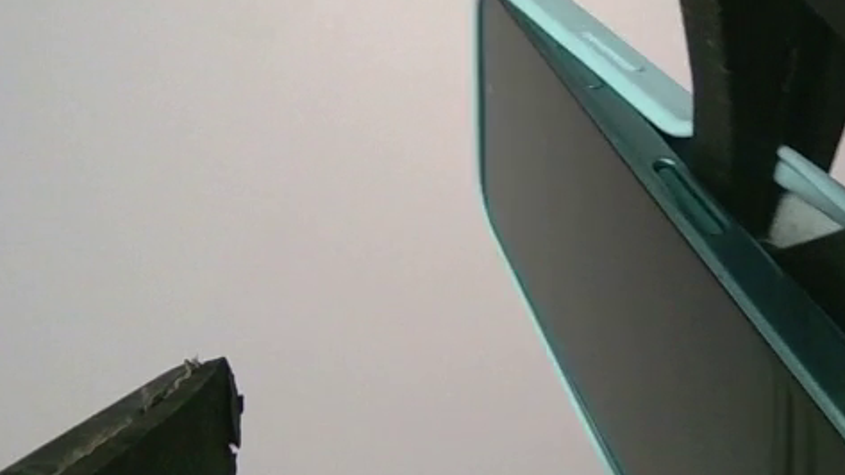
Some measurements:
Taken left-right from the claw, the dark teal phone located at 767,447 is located 27 mm right.
